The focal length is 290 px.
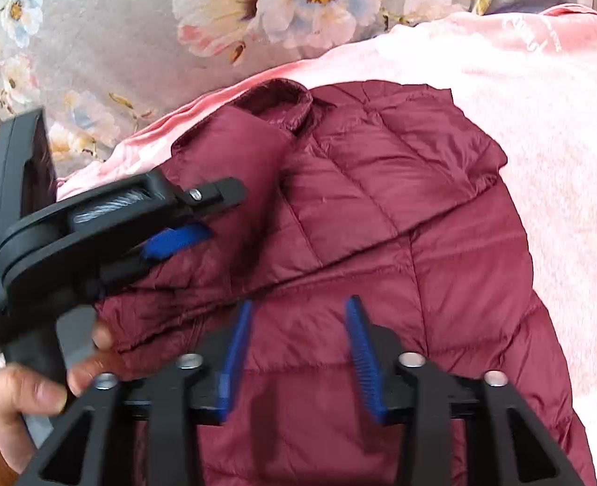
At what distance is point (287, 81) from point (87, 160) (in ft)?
2.102

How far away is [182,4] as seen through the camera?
33.2cm

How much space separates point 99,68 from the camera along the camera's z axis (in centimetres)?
41.0

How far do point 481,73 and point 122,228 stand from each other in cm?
40.7

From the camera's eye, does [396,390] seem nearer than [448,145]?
Yes

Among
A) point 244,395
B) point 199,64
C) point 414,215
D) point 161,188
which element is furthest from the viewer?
point 199,64

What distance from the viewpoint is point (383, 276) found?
0.565ft

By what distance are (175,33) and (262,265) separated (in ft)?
1.512

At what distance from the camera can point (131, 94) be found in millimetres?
491

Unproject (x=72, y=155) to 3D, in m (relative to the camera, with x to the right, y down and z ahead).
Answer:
(-0.623, -0.234, 0.590)

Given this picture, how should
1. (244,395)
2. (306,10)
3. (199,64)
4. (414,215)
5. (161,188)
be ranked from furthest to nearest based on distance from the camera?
(199,64) → (306,10) → (414,215) → (244,395) → (161,188)

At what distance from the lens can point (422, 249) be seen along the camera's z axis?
171 mm

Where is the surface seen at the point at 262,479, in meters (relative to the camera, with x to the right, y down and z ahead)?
(-0.019, 0.123, 0.112)

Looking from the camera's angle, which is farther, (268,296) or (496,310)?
(268,296)

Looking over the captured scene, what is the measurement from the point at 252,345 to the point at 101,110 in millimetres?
661

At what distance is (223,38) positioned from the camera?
408 millimetres

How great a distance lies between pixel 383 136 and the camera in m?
0.231

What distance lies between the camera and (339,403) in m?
0.132

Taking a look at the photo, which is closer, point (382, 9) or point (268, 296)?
point (268, 296)

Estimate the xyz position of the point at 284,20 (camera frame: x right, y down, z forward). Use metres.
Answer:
(-0.024, -0.386, 0.397)

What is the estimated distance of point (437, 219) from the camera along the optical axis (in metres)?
0.178

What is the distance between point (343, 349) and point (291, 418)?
0.048 metres

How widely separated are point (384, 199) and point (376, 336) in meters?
0.139
